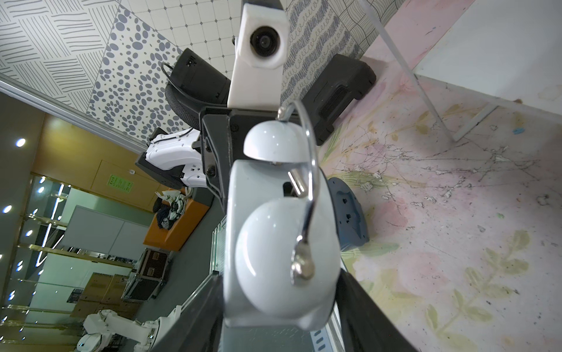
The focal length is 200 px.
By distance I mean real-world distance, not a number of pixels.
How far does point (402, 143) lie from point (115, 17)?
2.415ft

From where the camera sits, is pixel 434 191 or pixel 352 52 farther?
pixel 352 52

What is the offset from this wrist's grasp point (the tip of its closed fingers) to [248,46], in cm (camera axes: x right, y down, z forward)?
(-2.3, -13.7, 5.0)

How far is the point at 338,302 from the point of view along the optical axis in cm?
9.2

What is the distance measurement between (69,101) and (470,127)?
0.963 meters

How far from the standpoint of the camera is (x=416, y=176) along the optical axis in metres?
0.350

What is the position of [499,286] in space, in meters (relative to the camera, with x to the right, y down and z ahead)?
(0.259, 0.124, 0.230)

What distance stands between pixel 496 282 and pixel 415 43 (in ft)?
1.561

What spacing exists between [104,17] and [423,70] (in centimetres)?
70.3

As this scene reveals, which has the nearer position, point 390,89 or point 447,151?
point 447,151

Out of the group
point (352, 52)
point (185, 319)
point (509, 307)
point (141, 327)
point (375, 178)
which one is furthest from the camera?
point (141, 327)

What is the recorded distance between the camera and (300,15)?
1.867 feet

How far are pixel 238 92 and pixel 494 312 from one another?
1.178 ft

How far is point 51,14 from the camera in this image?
0.470 meters

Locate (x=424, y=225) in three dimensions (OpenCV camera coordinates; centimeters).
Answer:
(23.2, 7.8, 31.2)

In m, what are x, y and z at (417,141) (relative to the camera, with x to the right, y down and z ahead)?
(0.264, -0.055, 0.373)

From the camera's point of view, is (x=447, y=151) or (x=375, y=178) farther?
(x=375, y=178)

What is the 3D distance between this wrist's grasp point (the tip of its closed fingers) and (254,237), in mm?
35

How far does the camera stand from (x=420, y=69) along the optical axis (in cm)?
23.7

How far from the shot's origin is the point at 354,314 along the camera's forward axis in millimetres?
74

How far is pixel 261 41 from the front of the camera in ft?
0.477

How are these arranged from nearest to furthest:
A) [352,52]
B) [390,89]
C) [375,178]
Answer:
[375,178] → [390,89] → [352,52]

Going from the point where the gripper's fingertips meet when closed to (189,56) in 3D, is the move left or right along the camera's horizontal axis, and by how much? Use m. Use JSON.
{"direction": "left", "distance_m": 0.099}

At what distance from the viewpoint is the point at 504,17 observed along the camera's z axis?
186 mm

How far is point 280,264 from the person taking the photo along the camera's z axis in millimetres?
72

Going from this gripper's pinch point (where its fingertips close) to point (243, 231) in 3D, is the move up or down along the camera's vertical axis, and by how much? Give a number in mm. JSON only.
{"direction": "up", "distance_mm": 28}

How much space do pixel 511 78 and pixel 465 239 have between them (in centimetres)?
19.9
